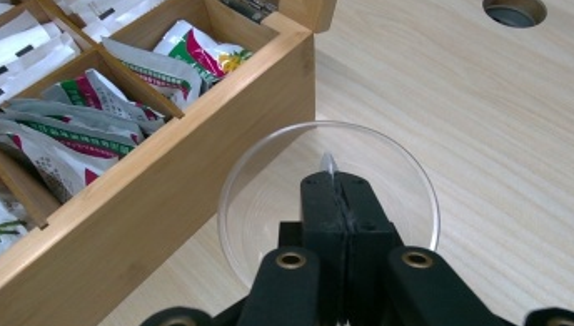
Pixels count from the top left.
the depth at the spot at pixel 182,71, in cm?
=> Around 18.3 cm.
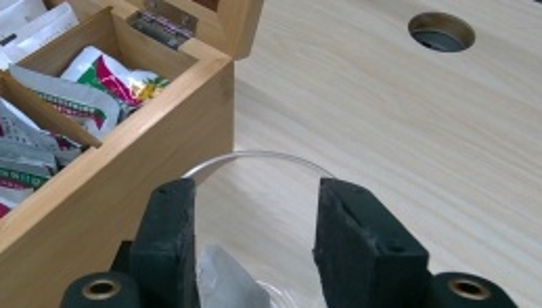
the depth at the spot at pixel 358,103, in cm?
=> Around 32.1 cm.
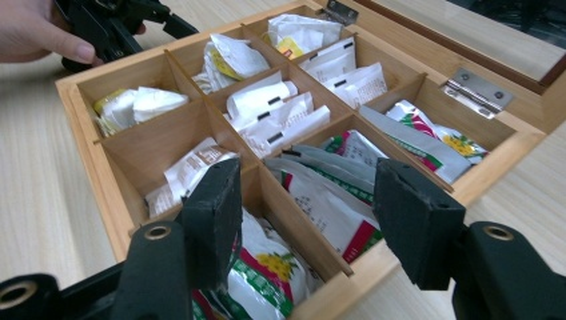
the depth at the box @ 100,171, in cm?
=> Around 15.6 cm.
